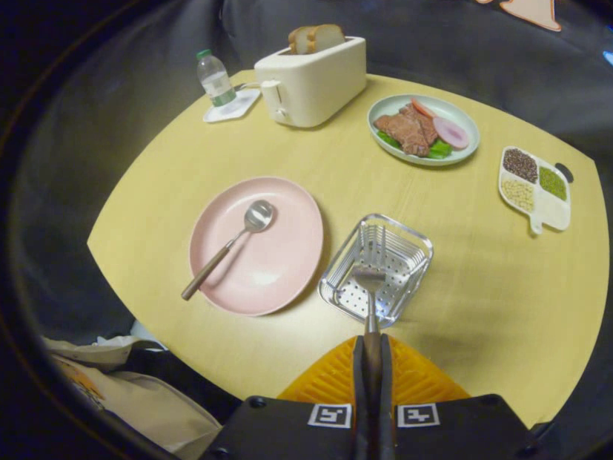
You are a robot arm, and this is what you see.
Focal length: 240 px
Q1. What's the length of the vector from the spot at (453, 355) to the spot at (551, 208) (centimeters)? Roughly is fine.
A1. A string stretched from the spot at (453, 355) to the spot at (551, 208) would measure 32 cm.

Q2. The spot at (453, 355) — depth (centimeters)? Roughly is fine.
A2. The distance from the camera to the spot at (453, 355) comes out to 23 cm.

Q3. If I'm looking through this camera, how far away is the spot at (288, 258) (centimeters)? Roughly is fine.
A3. The distance between the lens and the spot at (288, 258) is 33 cm.

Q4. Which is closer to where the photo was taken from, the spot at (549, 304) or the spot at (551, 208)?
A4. Of the spot at (549, 304) and the spot at (551, 208), the one in front from the camera's view is the spot at (549, 304).

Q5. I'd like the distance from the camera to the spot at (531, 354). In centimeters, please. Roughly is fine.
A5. From the viewpoint of this photo, the spot at (531, 354) is 18 cm away.

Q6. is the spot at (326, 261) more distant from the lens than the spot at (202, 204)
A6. no

